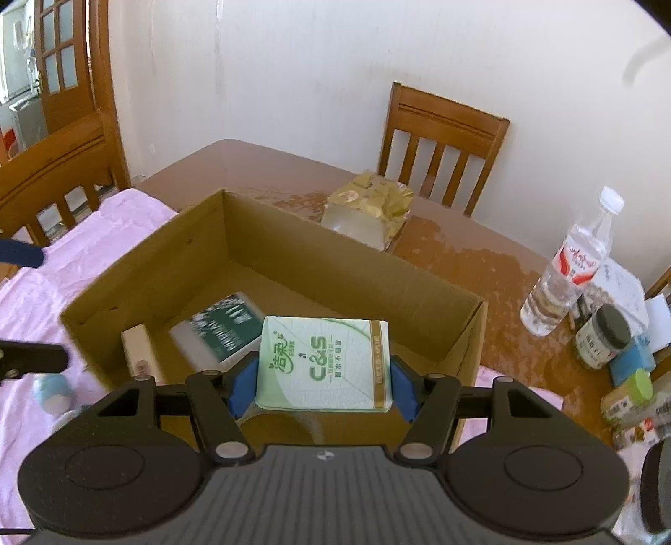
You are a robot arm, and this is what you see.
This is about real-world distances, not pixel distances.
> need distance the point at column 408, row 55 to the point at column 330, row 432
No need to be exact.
About 1013 mm.
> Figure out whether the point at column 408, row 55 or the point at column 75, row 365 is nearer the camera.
The point at column 75, row 365.
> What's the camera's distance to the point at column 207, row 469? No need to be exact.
About 50 mm.
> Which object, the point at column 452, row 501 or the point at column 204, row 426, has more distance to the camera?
The point at column 204, row 426.
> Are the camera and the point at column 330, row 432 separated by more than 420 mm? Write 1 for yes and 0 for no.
0
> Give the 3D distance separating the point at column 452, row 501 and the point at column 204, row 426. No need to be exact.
About 55 mm.
